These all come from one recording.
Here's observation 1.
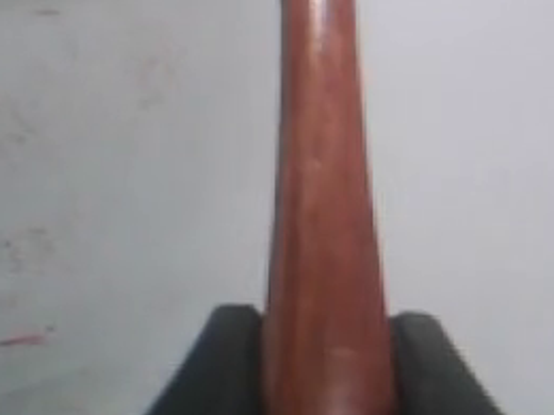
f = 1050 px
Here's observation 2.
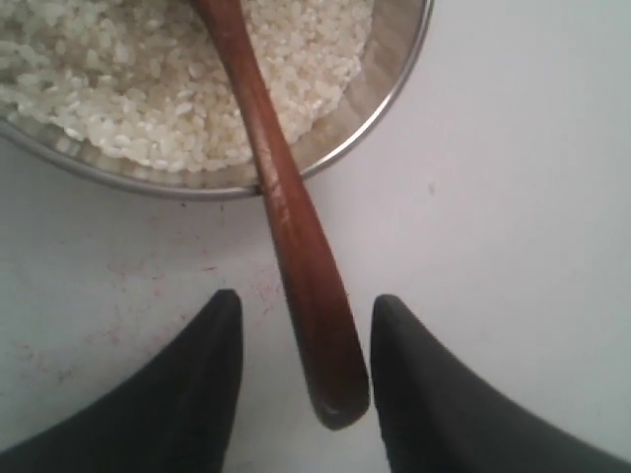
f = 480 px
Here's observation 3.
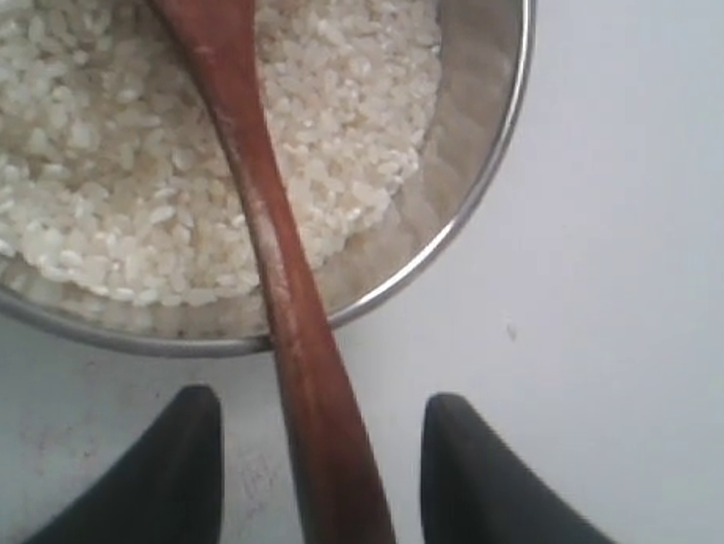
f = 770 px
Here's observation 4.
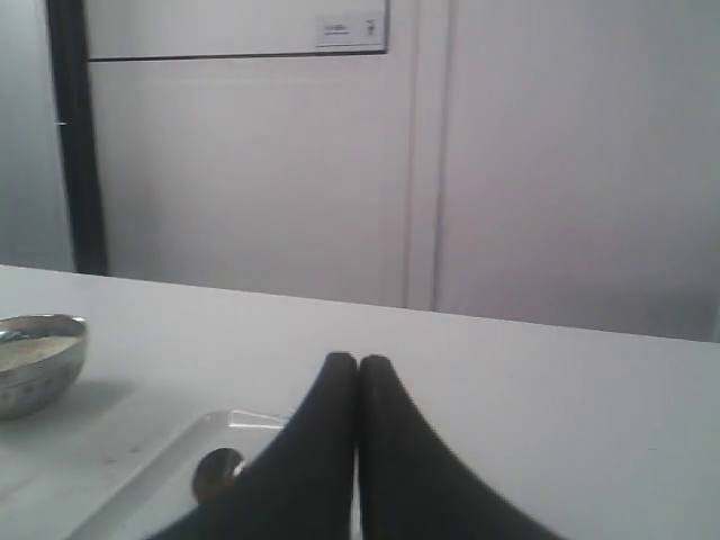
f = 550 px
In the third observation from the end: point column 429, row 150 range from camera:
23.6 cm
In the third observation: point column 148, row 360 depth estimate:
18.1 cm
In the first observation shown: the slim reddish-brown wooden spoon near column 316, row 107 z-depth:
10.4 cm
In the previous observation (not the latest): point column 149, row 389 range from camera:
18.1 cm
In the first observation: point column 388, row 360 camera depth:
10.0 cm
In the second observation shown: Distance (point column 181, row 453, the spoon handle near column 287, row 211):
6.0 cm
